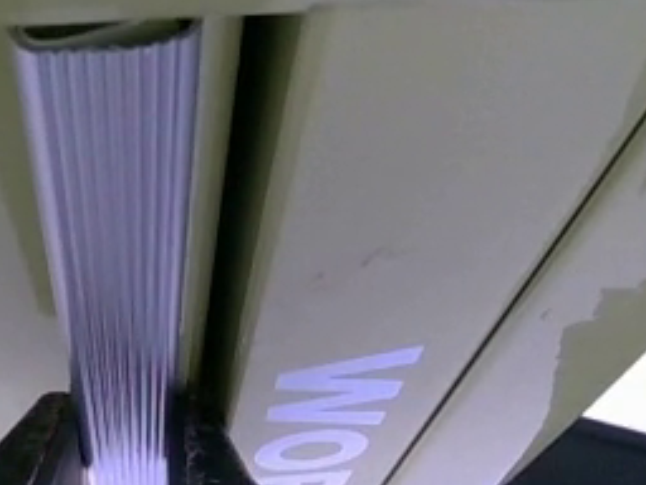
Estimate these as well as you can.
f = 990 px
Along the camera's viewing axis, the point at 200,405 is 13.3 cm out.
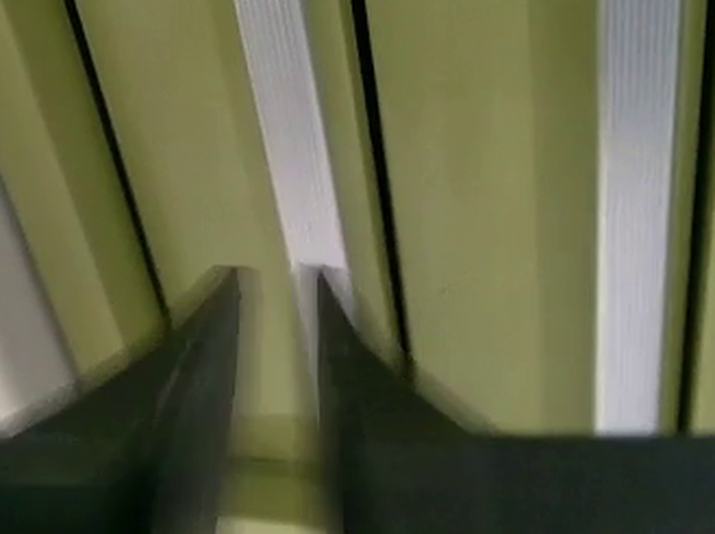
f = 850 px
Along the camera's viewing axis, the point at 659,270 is 16.1 cm out.
